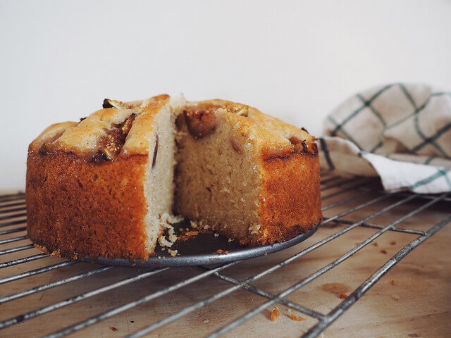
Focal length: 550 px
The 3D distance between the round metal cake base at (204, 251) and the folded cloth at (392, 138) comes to 324 mm.
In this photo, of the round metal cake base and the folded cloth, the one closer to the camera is the round metal cake base.
